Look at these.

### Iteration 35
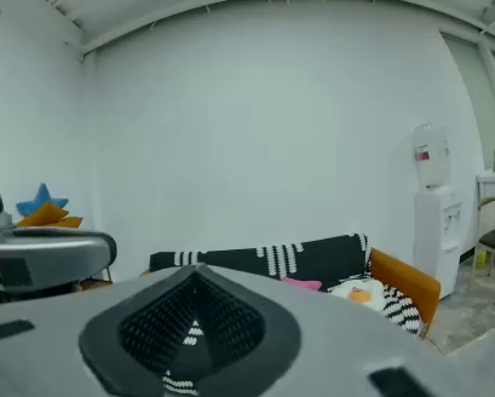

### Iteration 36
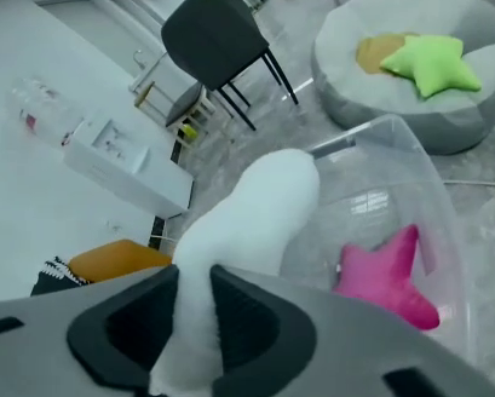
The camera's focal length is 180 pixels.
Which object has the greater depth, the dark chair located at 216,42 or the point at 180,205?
the point at 180,205

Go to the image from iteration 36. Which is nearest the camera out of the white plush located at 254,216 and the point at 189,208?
the white plush located at 254,216

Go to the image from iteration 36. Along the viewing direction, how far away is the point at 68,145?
roughly 0.63 m

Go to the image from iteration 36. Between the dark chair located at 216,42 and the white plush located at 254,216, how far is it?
roughly 0.88 m

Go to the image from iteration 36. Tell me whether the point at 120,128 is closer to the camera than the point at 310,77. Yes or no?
yes

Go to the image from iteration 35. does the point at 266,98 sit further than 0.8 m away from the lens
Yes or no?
yes

